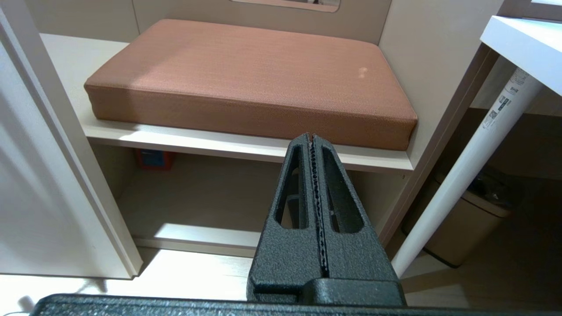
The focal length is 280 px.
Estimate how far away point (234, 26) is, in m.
0.85
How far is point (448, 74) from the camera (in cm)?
48.7
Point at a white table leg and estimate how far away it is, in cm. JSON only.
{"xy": [520, 91], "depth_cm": 38.4}
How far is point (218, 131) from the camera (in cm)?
60.9
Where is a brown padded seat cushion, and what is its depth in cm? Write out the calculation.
Location: (203, 76)
Edges: (102, 65), (406, 97)
Apparent size = √((406 - 102)² + (97 - 65)²) = 306 px
Real size ≈ 66.1 cm
Distance from the camera = focal length · real size / apparent size = 280 · 66.1 / 306 = 60.5 cm
